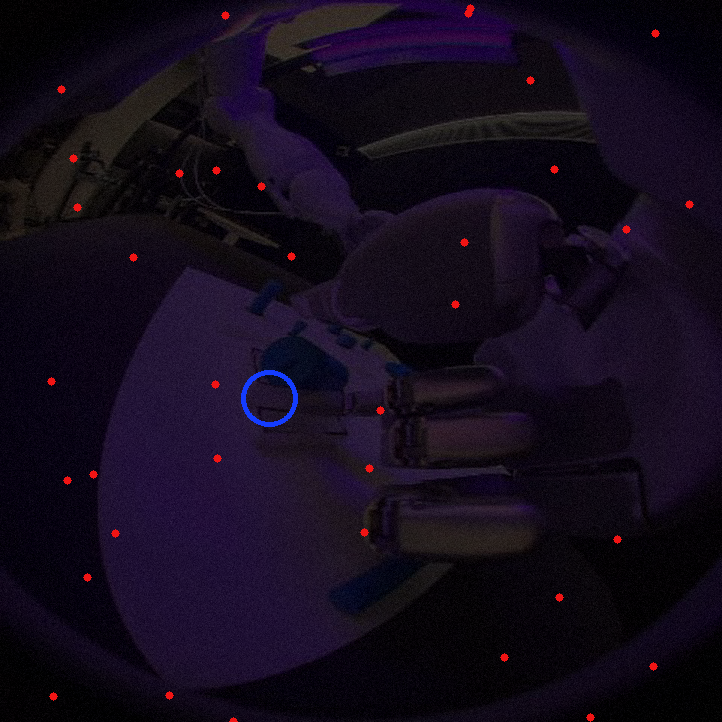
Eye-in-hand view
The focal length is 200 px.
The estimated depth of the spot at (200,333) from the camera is 156 mm.
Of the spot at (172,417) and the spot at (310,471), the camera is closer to the spot at (172,417).
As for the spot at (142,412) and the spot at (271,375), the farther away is the spot at (271,375).
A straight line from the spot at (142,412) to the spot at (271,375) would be 70 mm long.
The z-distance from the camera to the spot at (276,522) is 78 mm.
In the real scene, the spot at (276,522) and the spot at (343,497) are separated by 40 mm, point to point.
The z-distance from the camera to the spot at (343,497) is 109 mm.
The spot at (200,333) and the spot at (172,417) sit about 90 mm from each other.
